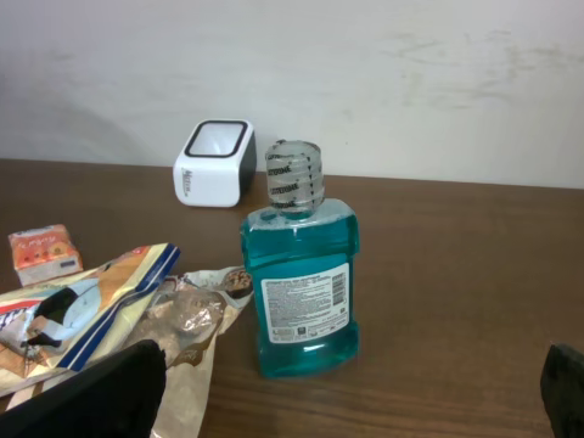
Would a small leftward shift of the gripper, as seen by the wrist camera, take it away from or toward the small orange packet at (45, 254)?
toward
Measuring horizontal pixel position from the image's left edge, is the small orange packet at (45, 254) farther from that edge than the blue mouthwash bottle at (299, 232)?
no
